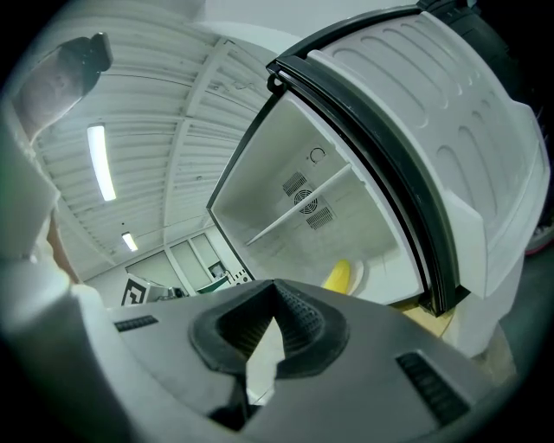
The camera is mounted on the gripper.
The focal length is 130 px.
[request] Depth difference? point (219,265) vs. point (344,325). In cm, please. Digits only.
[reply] 477.0
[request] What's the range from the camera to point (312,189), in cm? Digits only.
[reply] 41.5
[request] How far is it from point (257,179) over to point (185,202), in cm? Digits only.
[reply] 349.2
